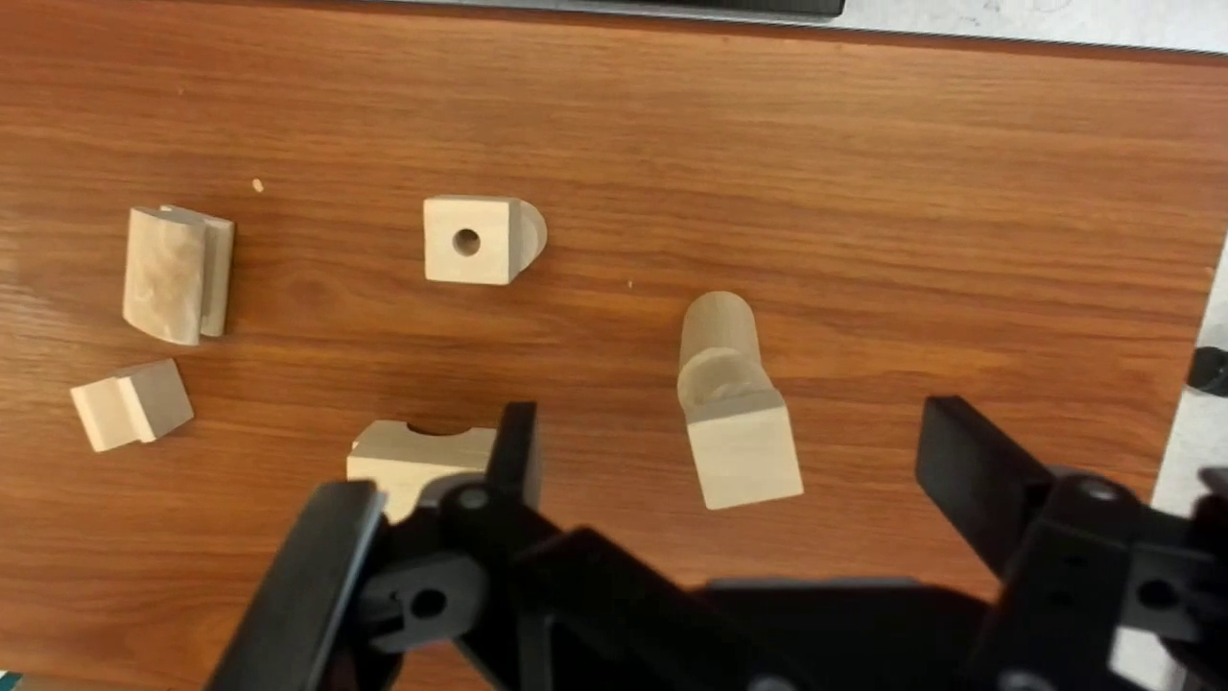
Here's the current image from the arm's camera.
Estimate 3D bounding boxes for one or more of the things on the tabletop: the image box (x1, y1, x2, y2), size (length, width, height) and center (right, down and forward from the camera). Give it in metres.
wooden peg block: [677, 292, 803, 510], [0.047, 0.032, 0.110], [0.040, 0.012, 0.262] m
wooden block with hole: [423, 196, 547, 285], [0.038, 0.029, 0.060], [-0.047, -0.045, 0.280] m
wooden peg block: [123, 205, 234, 346], [0.057, 0.031, 0.031], [-0.186, -0.032, 0.308] m
wooden block with hole: [71, 359, 194, 452], [0.033, 0.032, 0.030], [-0.218, 0.025, 0.324] m

